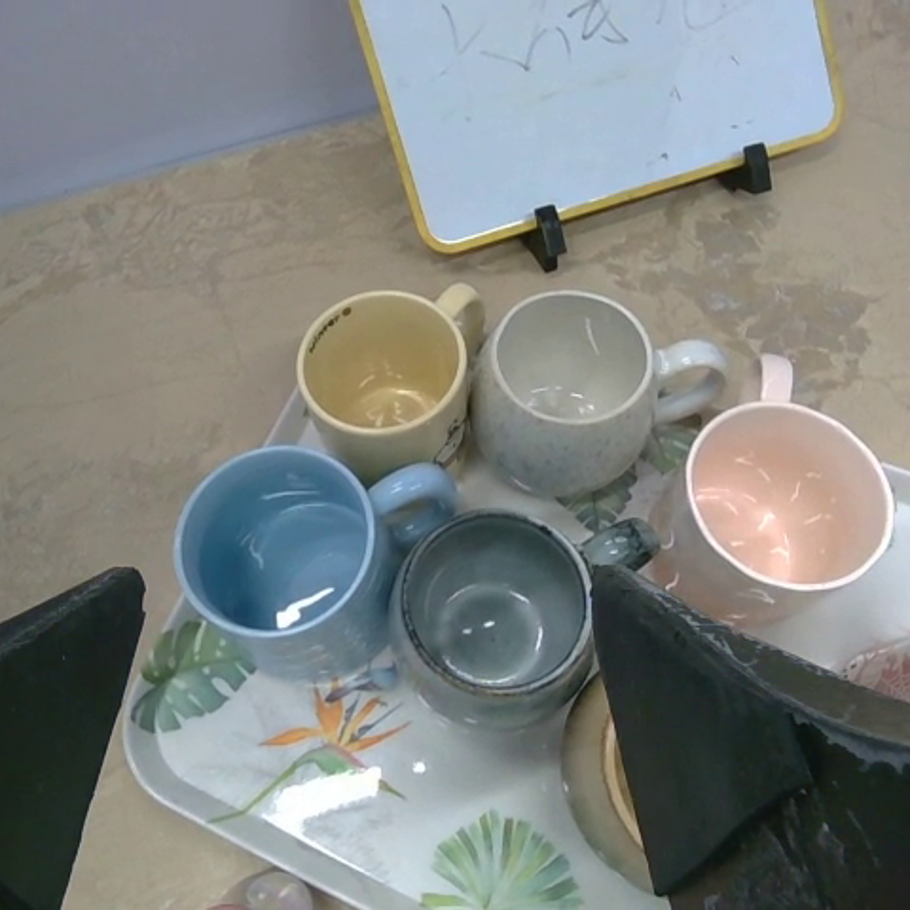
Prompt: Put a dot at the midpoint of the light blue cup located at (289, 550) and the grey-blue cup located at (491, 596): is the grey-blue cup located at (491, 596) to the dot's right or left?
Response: right

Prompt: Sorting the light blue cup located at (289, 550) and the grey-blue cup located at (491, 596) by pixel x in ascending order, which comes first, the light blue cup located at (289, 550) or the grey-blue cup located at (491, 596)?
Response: the light blue cup

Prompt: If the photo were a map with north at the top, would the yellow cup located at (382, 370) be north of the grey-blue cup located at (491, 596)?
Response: yes

